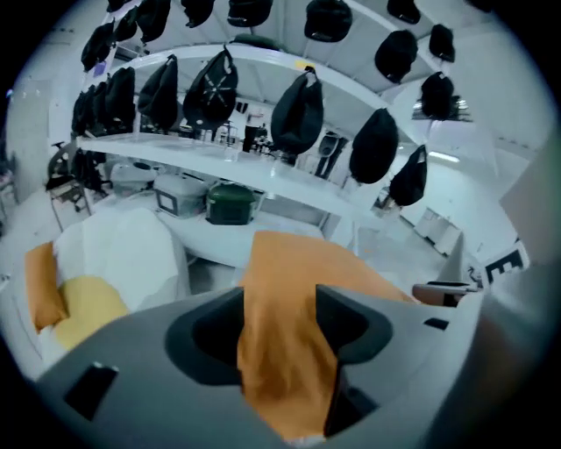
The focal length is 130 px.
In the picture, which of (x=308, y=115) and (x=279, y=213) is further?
(x=279, y=213)

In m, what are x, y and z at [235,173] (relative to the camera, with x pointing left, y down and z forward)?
(0.156, -0.177, 0.420)

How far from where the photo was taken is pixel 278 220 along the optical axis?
42.90 inches

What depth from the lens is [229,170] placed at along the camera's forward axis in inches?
16.36

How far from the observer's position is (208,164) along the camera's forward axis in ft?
1.312

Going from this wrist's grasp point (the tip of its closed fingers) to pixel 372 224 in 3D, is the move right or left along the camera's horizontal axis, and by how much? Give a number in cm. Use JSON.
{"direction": "right", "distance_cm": 40.0}

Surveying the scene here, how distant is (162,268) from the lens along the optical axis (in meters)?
0.321

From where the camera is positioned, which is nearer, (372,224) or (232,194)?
(372,224)

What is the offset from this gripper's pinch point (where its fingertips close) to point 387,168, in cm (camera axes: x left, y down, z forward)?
(-33.2, -23.3, 22.4)

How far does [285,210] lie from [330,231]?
443 millimetres

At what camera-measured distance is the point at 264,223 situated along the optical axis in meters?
0.994

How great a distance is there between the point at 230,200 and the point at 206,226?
0.227m

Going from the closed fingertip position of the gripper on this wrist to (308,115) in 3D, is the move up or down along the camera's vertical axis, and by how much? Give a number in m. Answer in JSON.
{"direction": "up", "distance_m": 0.337}

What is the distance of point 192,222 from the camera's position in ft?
2.466

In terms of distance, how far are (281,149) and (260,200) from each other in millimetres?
751

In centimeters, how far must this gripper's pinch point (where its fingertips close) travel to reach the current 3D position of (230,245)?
65.7

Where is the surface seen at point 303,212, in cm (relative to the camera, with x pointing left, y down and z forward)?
(-20.6, -11.2, 118.2)

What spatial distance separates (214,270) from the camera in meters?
0.718

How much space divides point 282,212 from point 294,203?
12.7 cm

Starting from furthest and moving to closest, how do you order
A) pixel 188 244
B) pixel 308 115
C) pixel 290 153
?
pixel 188 244
pixel 290 153
pixel 308 115

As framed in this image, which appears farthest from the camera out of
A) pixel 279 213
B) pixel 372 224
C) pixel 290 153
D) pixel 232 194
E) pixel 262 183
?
pixel 279 213

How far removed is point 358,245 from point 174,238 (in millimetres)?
904

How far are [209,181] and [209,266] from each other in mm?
617

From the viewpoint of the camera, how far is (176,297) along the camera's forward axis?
28.6 cm

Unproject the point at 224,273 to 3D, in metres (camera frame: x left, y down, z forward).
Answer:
(0.336, 0.289, 0.731)

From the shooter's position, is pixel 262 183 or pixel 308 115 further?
pixel 262 183

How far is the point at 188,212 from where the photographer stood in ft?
2.436
